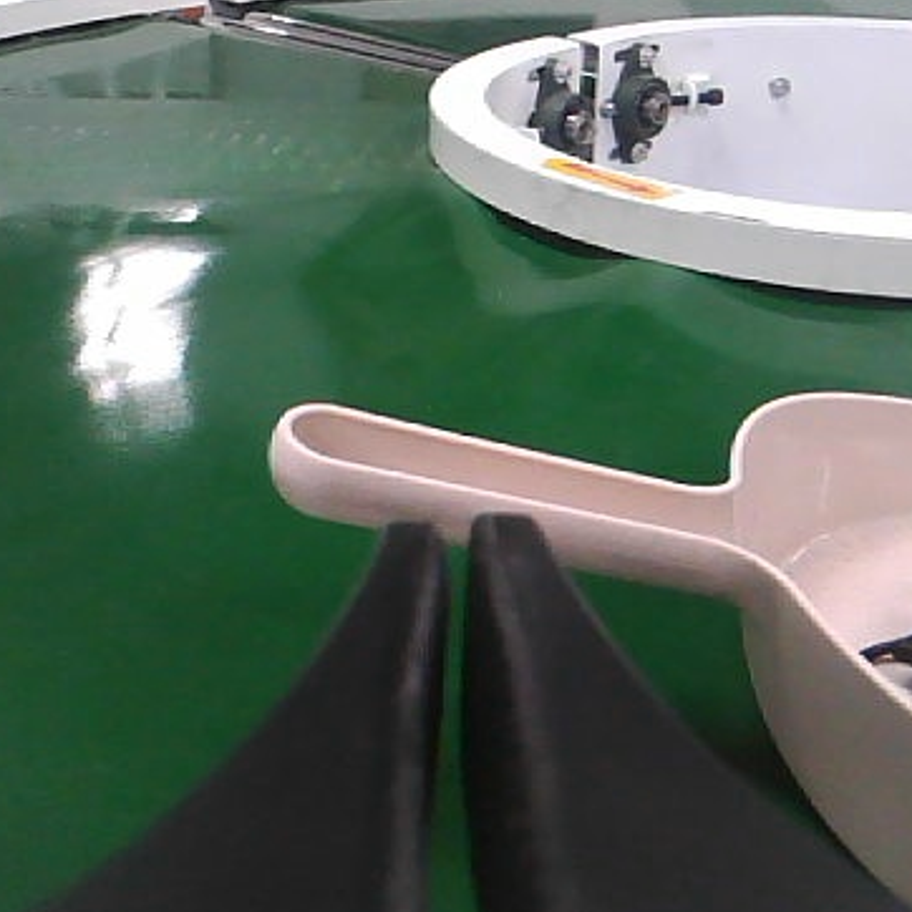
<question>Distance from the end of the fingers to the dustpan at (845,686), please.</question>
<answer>approx. 18.7 cm</answer>
